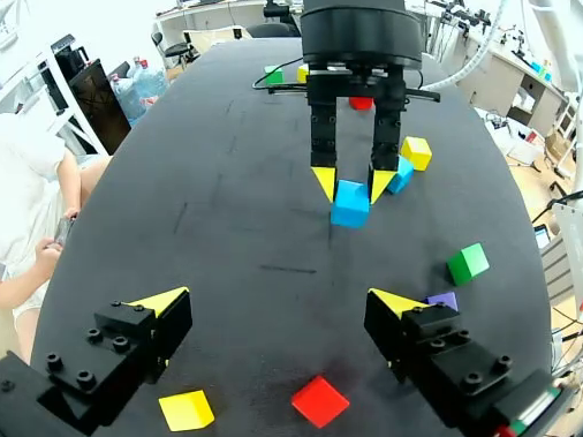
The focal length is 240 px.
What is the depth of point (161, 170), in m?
0.306
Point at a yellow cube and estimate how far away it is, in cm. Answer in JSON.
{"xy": [416, 149], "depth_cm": 25.7}
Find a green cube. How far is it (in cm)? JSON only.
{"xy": [469, 262], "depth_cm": 17.2}
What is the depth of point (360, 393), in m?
0.146
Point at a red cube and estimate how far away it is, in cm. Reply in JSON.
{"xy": [318, 400], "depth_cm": 12.7}
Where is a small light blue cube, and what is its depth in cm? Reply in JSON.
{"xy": [349, 212], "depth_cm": 20.3}
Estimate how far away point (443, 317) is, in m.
0.061
